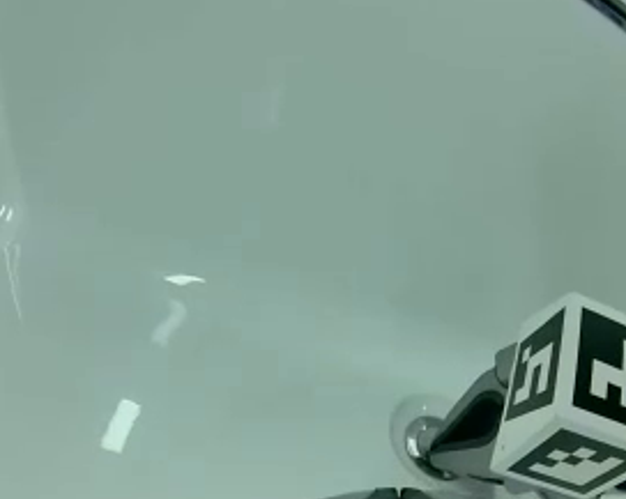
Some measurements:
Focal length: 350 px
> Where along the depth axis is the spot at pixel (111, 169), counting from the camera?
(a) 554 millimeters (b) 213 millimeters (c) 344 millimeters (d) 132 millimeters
c
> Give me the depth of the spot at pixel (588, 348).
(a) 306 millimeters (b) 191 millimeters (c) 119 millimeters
c
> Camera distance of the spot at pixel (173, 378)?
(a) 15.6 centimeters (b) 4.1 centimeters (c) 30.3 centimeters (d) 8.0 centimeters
c
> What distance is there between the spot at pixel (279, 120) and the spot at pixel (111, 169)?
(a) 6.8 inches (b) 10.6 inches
a
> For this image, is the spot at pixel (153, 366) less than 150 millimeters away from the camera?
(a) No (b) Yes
a
